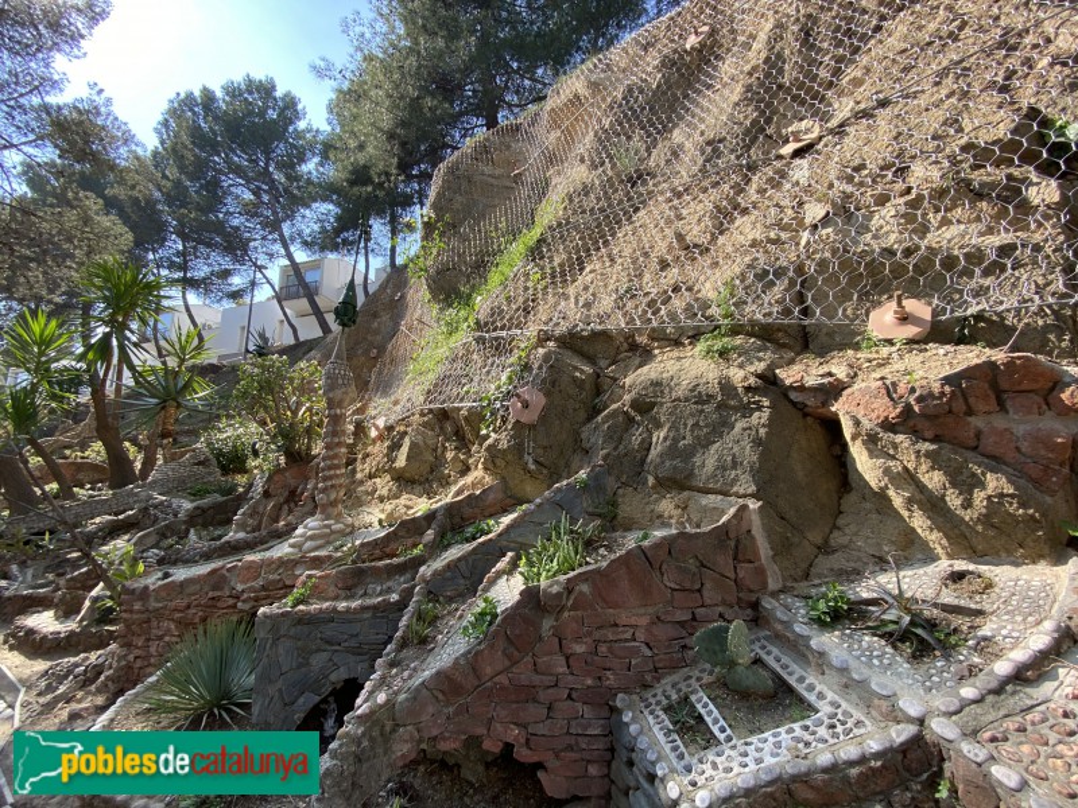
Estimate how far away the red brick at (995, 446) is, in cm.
255.5
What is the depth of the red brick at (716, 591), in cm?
277.1
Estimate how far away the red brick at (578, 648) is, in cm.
279.9
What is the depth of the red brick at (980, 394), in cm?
260.5
